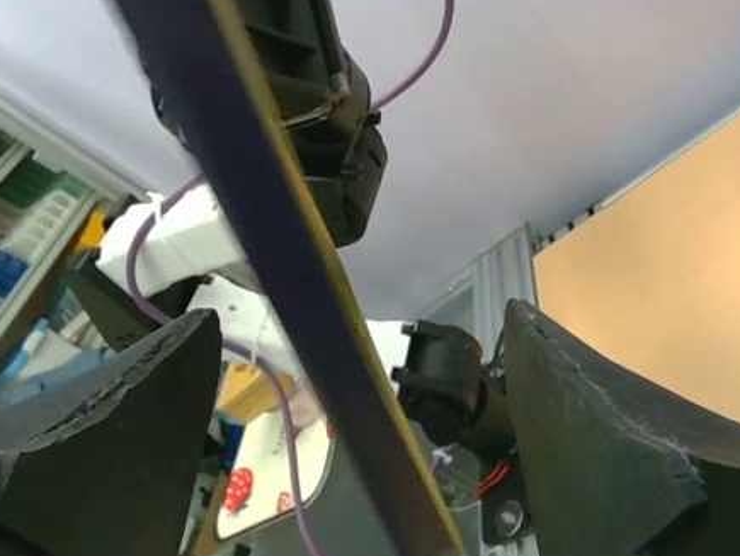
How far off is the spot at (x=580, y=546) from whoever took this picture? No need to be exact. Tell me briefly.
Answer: Estimated at 0.09 meters.
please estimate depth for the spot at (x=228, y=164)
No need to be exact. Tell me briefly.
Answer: About 0.11 meters from the camera.
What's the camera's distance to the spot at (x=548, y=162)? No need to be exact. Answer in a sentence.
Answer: The spot at (x=548, y=162) sits about 0.77 meters away.
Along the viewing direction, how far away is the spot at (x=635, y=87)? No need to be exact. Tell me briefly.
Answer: About 0.70 meters from the camera.
